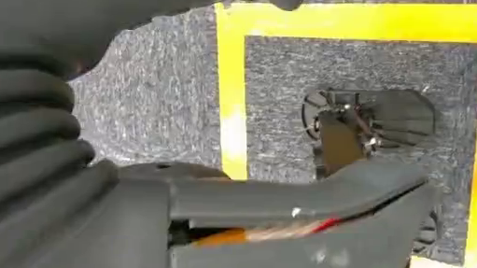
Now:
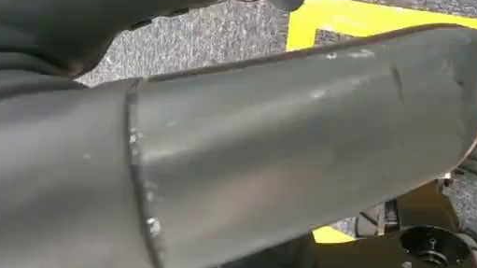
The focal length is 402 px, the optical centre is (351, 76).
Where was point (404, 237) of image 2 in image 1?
hidden
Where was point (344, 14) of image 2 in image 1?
[266, 17]
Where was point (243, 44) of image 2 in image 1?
[175, 61]
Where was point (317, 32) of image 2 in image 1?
[246, 38]
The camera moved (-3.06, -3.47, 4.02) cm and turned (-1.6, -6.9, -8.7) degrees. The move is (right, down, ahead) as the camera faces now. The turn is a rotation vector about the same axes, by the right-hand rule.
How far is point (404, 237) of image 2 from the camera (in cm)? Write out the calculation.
Same point in image 1: hidden, so can't triangulate
Depth by eye ~ 29.0 cm
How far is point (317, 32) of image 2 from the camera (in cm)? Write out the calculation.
Same point in image 1: (246, 38)
Lens distortion: small
With the camera's turn undone = (246, 38) rotated by (1.6, 6.9, 8.7) degrees = (304, 16)
Disparity in y = 16 - 32 = -16 px
Pixels from centre = 16 - 76 = -60 px
Depth = (focal length * move down - pixels from centre * move ahead) / disparity = (402 * (-3.47) - (-60) * 4.02) / (-16) = (-1394.94 - (-241.2)) / (-16) = -1153.74 / (-16) = 72.1 cm
